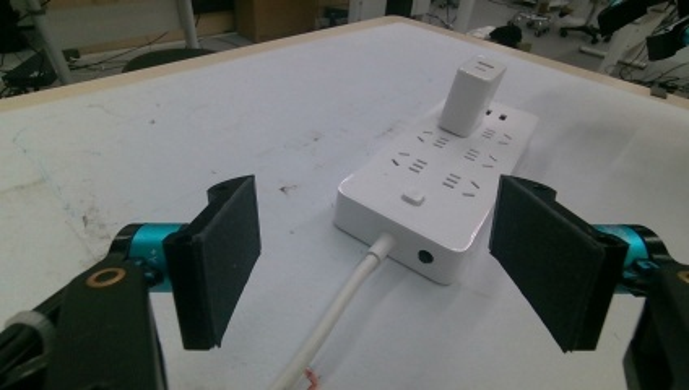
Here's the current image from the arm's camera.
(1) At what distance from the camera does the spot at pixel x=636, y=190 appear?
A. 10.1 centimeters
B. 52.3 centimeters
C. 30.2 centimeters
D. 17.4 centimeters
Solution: C.
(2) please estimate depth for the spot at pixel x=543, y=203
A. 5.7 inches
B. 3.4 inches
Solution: B.
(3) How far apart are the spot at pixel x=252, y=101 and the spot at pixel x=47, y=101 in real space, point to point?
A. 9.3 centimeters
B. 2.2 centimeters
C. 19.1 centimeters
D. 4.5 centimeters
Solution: C.
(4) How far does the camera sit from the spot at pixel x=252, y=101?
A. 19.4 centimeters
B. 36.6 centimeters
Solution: B.
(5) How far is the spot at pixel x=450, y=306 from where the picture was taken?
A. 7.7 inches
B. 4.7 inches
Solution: A.
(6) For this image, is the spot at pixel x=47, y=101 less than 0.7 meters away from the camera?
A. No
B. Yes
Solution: B.
